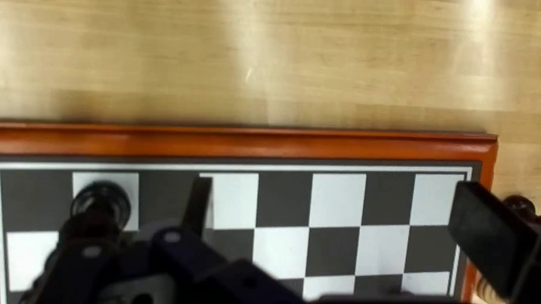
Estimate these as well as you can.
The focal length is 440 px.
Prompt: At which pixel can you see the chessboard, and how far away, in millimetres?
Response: (230,143), 297 millimeters

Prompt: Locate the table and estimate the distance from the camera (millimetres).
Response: (325,51), 316 millimeters

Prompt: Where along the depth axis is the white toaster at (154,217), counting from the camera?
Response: white toaster not found

